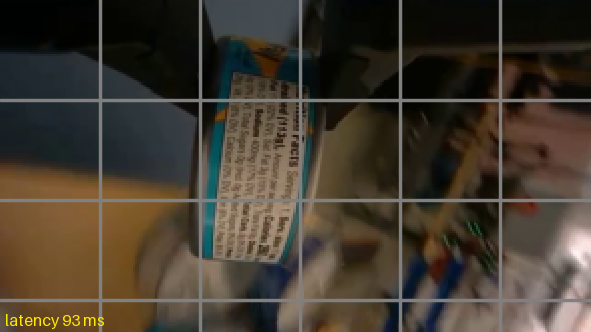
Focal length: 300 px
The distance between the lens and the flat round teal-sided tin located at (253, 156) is 77 mm.
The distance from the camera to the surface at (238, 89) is 78 mm.
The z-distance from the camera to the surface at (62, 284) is 305 mm.
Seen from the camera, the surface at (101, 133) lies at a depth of 282 mm.
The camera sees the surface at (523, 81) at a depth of 2374 mm.
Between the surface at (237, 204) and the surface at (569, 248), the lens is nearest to the surface at (237, 204).
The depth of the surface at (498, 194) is 3013 mm.
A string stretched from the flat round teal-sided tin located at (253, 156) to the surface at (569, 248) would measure 4145 mm.
